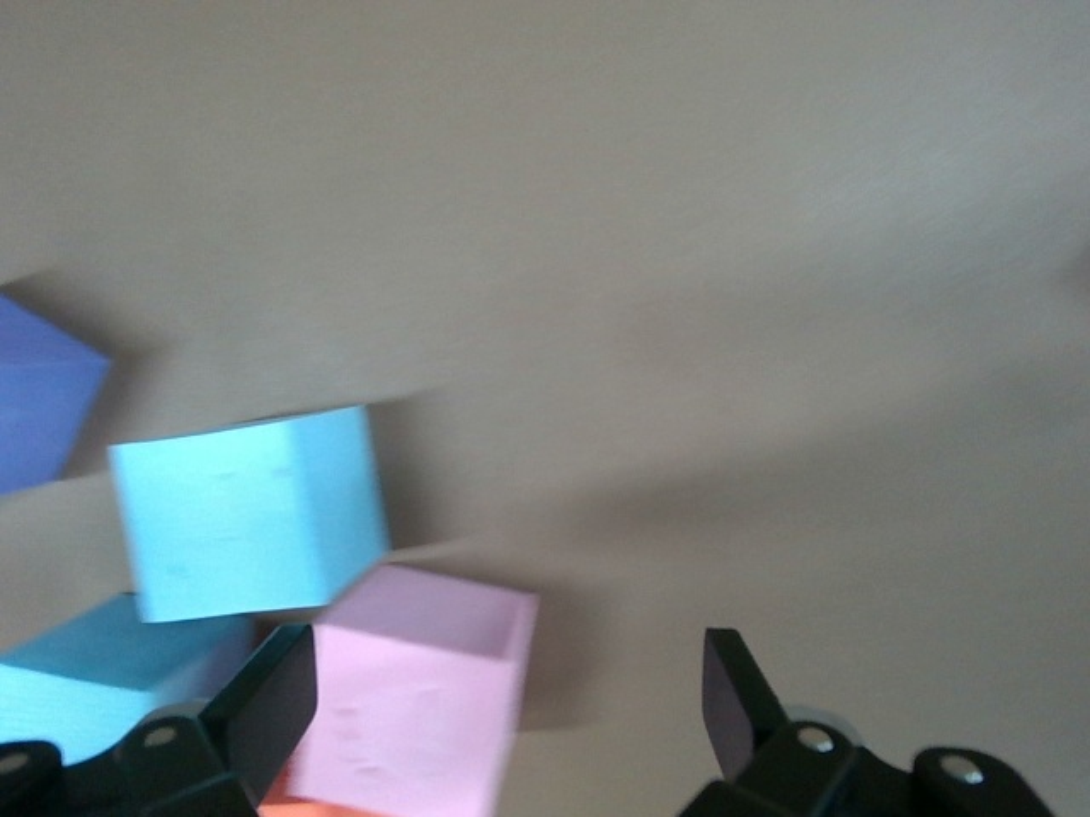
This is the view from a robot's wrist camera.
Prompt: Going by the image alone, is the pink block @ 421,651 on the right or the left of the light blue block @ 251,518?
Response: right

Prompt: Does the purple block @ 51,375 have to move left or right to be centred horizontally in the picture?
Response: right

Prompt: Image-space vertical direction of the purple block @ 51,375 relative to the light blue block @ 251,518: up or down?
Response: up

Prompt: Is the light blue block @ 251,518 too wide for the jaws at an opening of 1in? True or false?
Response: true

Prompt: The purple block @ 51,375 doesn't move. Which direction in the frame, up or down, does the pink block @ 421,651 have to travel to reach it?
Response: up

